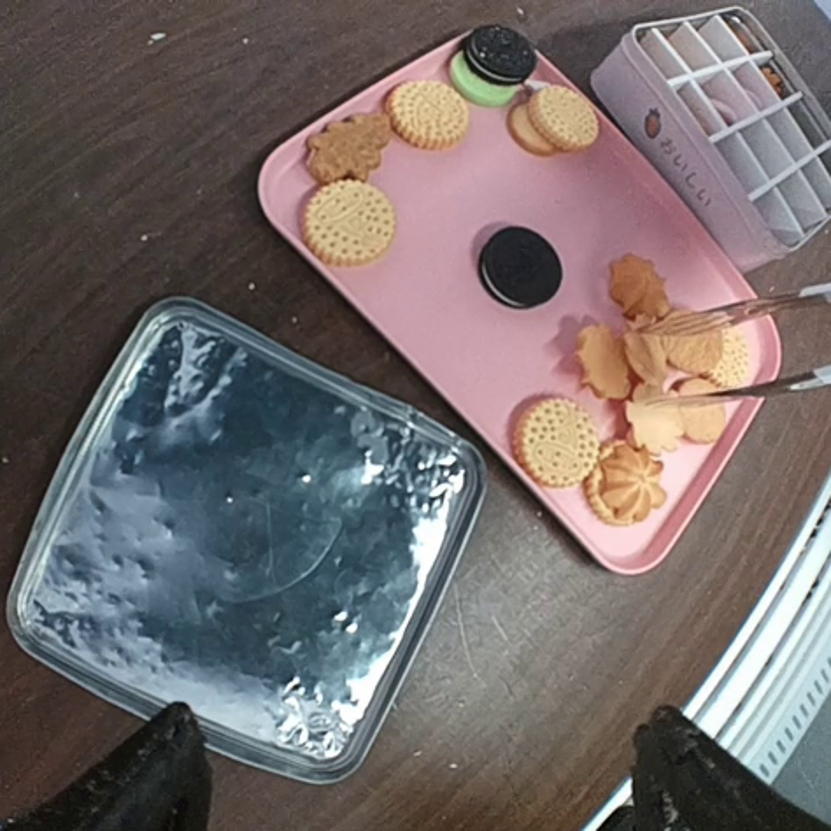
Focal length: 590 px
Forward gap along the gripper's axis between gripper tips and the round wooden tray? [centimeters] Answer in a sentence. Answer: I can't see the round wooden tray here.
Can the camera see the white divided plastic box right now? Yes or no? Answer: yes
